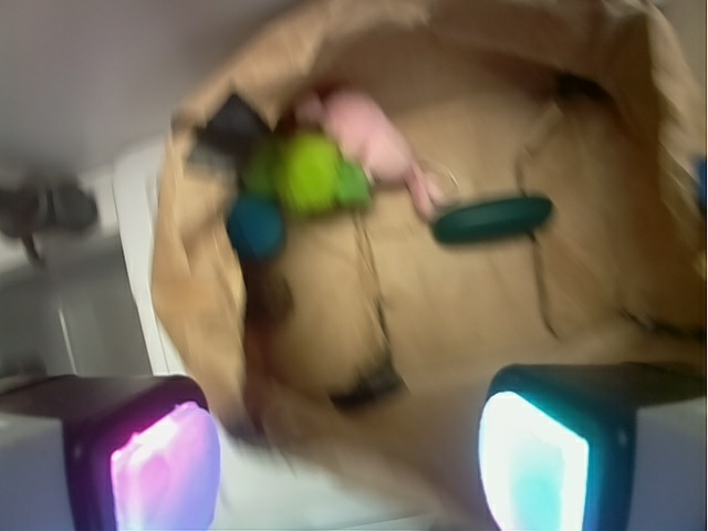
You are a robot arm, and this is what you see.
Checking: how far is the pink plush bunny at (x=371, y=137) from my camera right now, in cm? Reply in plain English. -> The camera is separated from the pink plush bunny at (x=371, y=137) by 20.0 centimeters.
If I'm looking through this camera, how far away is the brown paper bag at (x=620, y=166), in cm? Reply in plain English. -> Looking through the camera, the brown paper bag at (x=620, y=166) is about 21.5 centimeters away.
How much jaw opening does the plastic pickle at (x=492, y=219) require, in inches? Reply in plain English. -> The plastic pickle at (x=492, y=219) is approximately 0.9 inches in width.
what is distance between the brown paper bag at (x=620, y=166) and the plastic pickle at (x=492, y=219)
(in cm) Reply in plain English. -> Measured point to point, the brown paper bag at (x=620, y=166) and the plastic pickle at (x=492, y=219) are 9.5 centimeters apart.
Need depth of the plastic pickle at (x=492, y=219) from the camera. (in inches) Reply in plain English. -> Seen from the camera, the plastic pickle at (x=492, y=219) lies at a depth of 8.2 inches.
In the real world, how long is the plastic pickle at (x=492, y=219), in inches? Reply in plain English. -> Tip to tip, the plastic pickle at (x=492, y=219) measures about 2.7 inches.
